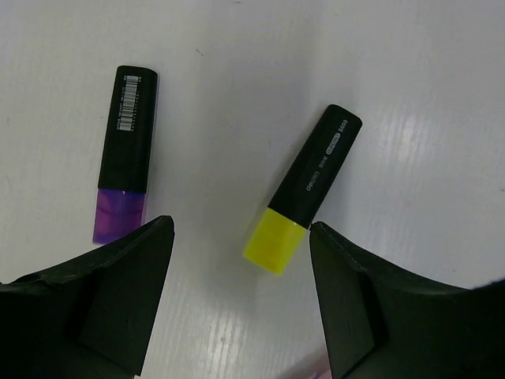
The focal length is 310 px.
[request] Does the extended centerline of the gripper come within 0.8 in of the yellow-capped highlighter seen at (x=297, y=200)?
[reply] No.
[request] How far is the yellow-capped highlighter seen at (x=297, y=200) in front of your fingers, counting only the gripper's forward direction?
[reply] Something like 1.1 in.
